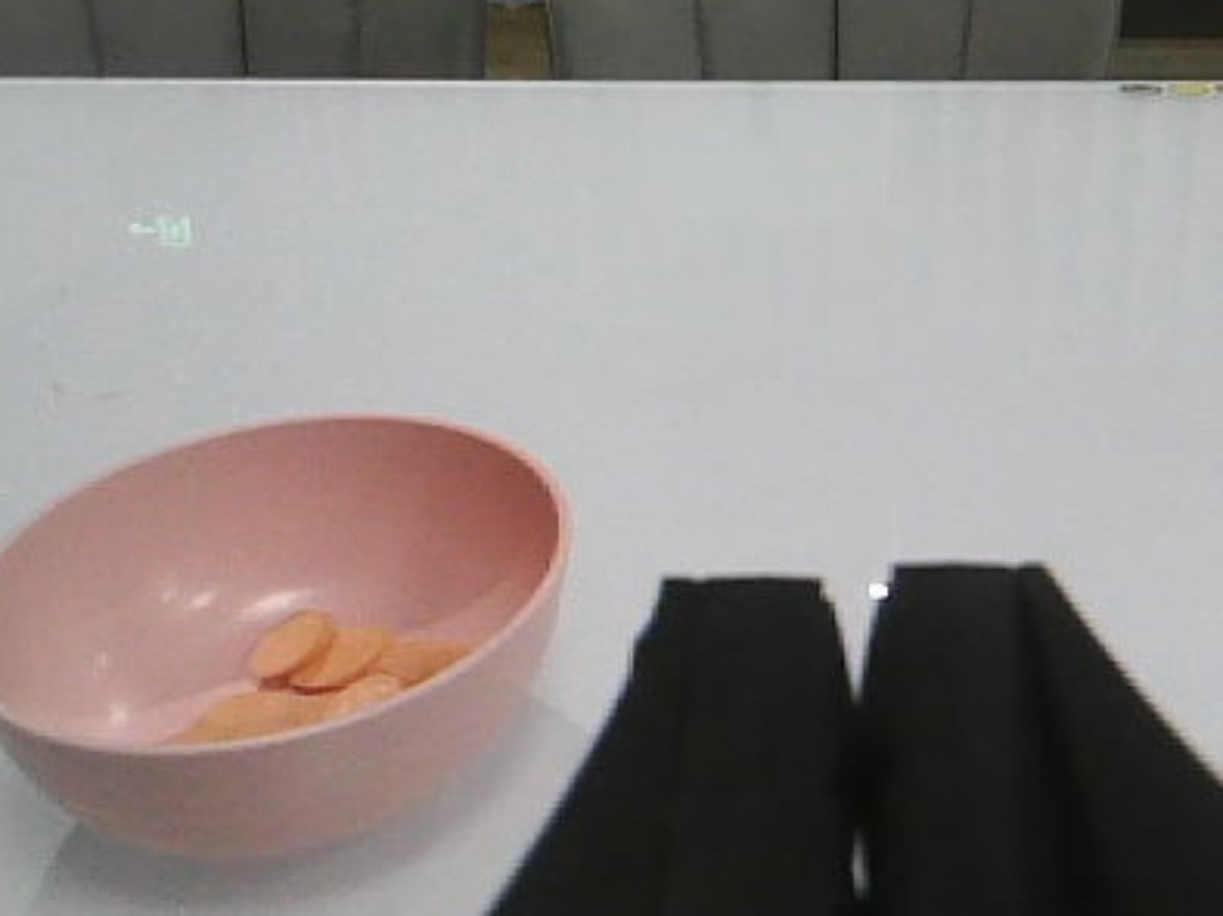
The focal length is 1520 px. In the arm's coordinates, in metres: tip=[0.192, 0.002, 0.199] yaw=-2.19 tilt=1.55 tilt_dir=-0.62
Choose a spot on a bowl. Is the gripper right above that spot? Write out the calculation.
Bowl: pixel (116, 616)
Where the gripper would land: (858, 689)
Gap right in the image ≈ -0.188 m
Gap up in the image ≈ 0.226 m
Image right, in the arm's axes = (cos(yaw), sin(yaw)) = (cos(-2.19), sin(-2.19)) = (-0.580, -0.814)
Image up, in the arm's axes = (-sin(yaw), cos(yaw)) = (0.814, -0.580)
Move = gap right × image right + gap up × image up = -0.188 × (-0.580, -0.814) + 0.226 × (0.814, -0.580) = (0.293, 0.022) m
Goal = tip + move = (0.192, 0.002) + (0.293, 0.022) = (0.485, 0.024) m
Distance to move = √(0.293² + 0.022²) = 0.294 m
Lined up (within 0.02 m)? 0.294 ≥ 0.02, so no
